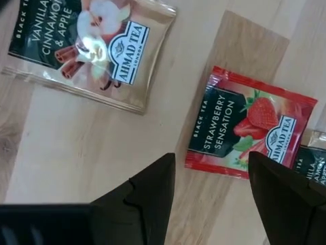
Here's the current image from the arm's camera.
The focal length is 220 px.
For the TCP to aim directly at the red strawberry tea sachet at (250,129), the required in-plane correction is 2.7 cm right and 0.3 cm up.
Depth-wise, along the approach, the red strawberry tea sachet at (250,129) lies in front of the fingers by 3.7 cm.
